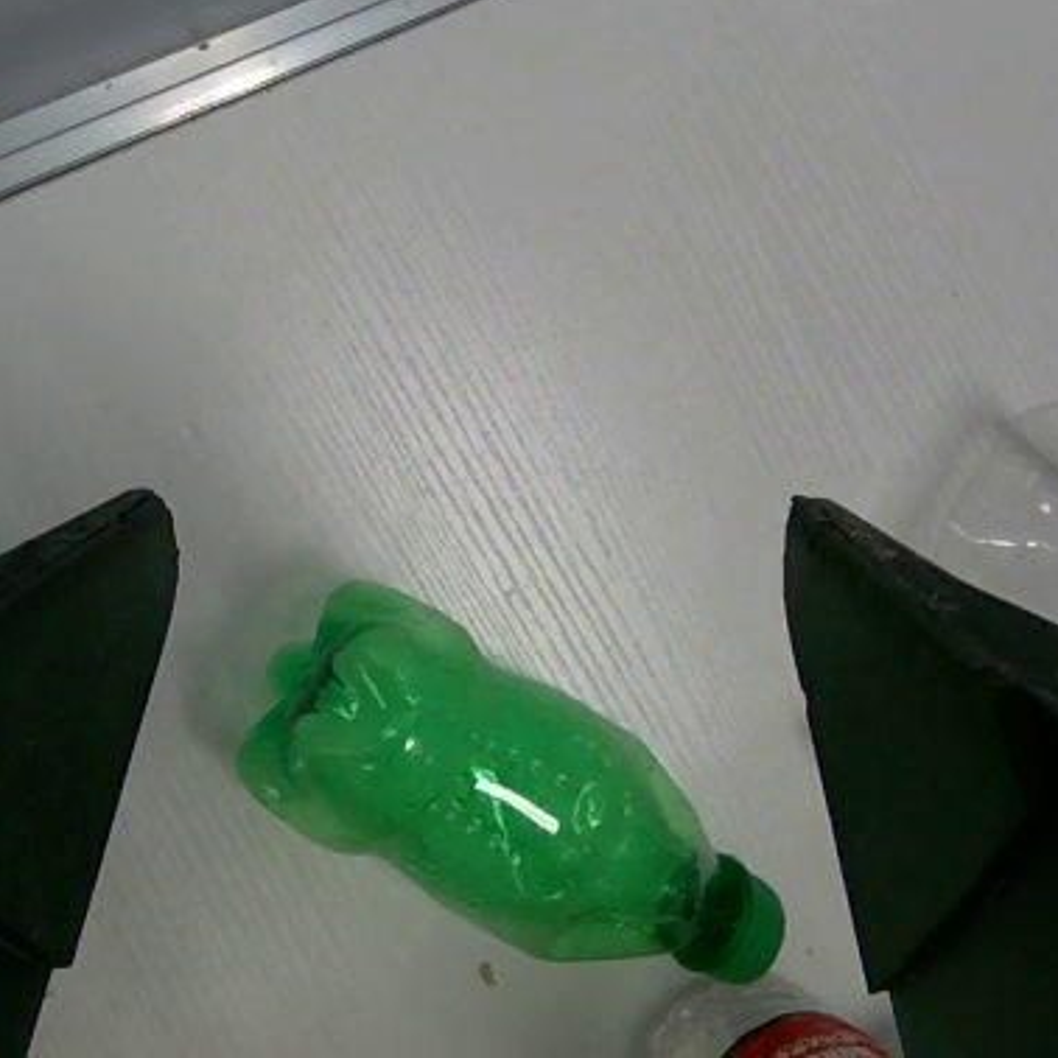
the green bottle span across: 0.057 m.
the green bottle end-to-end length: 0.159 m.
